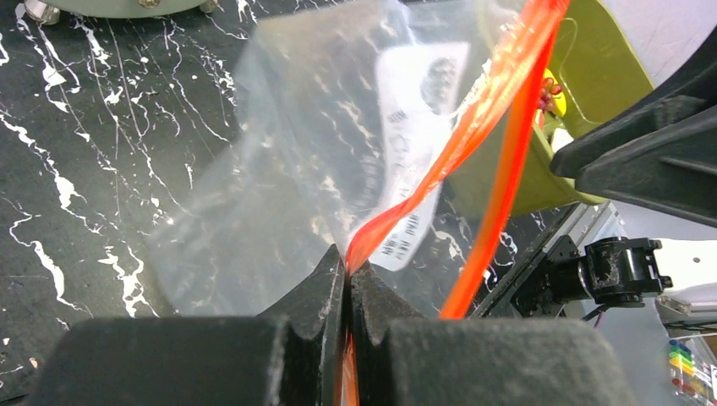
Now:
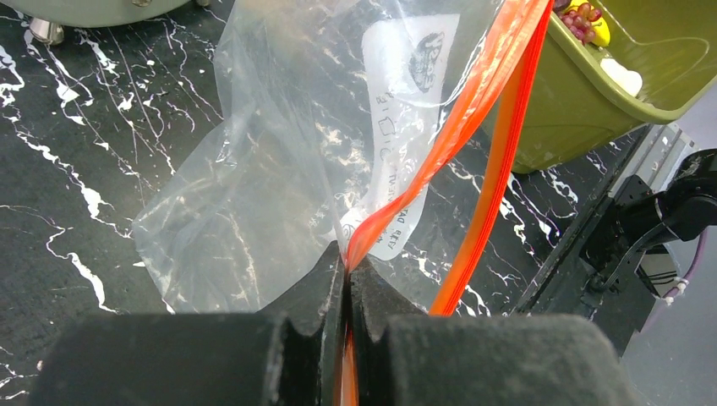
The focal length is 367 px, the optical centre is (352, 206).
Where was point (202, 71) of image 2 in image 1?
[195, 77]
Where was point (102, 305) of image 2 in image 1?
[60, 298]
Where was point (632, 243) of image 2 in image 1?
[555, 296]
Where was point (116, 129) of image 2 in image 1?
[99, 122]
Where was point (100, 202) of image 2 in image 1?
[72, 193]
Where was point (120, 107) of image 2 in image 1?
[107, 100]
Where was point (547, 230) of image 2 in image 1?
[487, 275]
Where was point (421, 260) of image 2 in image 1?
hidden
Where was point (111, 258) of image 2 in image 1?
[76, 251]
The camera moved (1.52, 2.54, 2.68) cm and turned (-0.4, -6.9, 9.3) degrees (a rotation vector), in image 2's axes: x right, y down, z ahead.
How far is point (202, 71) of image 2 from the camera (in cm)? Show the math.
In image 1: (195, 77)
Lens distortion: small
Corrected for the turn = (195, 77) rotated by (0.4, 6.9, -9.3) degrees = (227, 102)
Parallax in y = 102 − 71 = 31 px
Pixels from centre = 102 − 206 = -104 px
Depth = (focal length × move down − pixels from centre × move ahead) ÷ parallax = (367 × 2.54 − (-104) × 2.68) ÷ 31 = (932.18 − (-278.72)) ÷ 31 = 1210.9 ÷ 31 = 39.1 cm
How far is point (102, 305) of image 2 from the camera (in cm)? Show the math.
In image 1: (60, 298)
Lens distortion: small
Corrected for the turn = (60, 298) rotated by (0.4, 6.9, -9.3) degrees = (143, 327)
Parallax in x = 143 − 102 = 41 px
Pixels from centre = 143 − 352 = -209 px
Depth = (focal length × move right − pixels from centre × move ahead) ÷ parallax = (367 × 1.52 − (-209) × 2.68) ÷ 41 = (557.84 − (-560.12)) ÷ 41 = 1117.96 ÷ 41 = 27.3 cm
